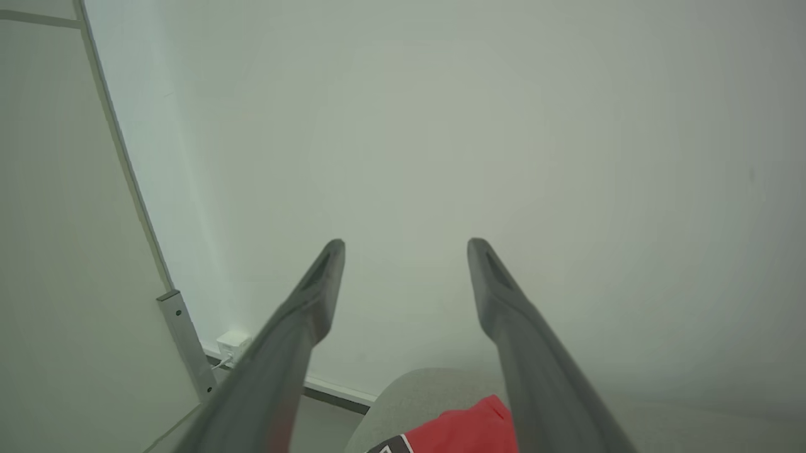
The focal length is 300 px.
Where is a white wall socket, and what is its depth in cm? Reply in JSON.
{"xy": [233, 341], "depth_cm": 77.1}
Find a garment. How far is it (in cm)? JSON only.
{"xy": [474, 430], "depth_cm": 29.5}
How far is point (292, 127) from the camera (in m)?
0.553
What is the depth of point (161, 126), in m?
0.642
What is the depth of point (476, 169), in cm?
45.5
